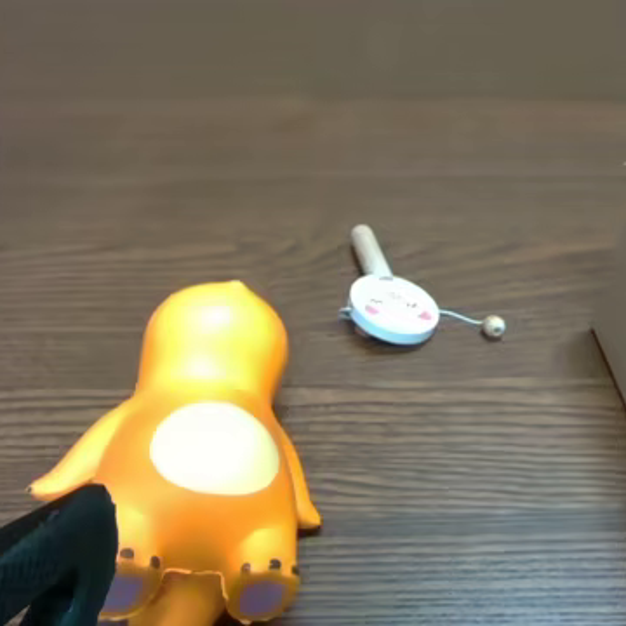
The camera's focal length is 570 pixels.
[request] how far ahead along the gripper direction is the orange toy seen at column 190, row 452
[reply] 60 millimetres
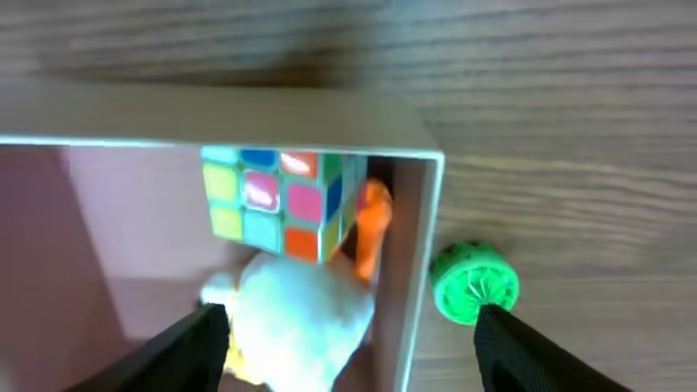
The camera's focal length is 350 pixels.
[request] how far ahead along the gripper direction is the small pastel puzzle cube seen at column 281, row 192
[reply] 61 millimetres
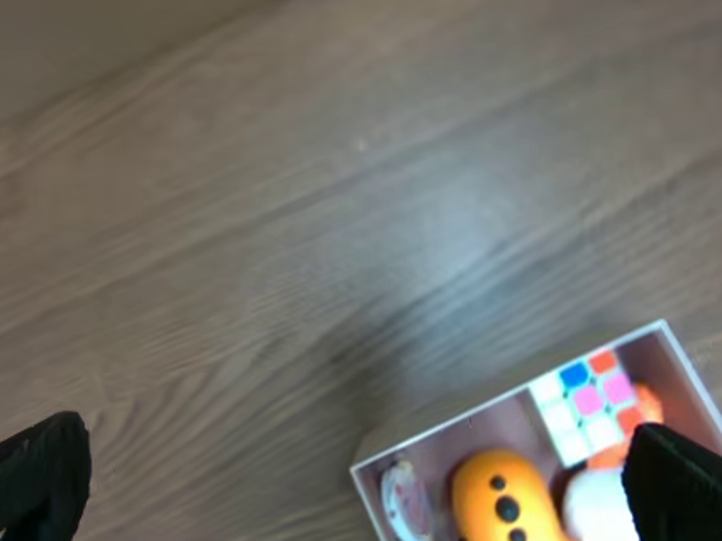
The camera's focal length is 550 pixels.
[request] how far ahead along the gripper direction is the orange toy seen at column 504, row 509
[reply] 145 millimetres
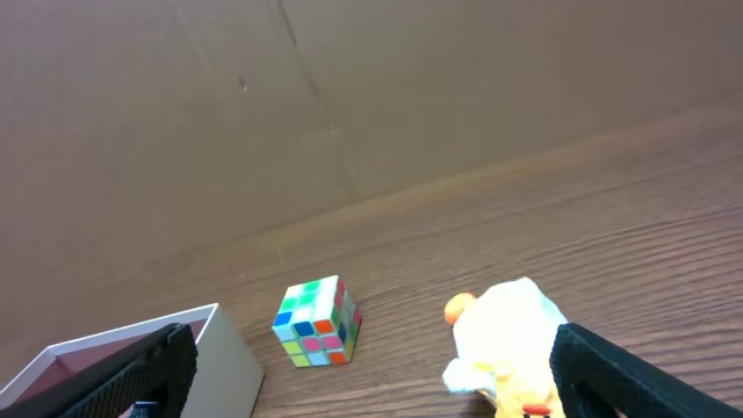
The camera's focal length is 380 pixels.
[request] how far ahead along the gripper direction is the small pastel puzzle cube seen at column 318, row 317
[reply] 181 millimetres
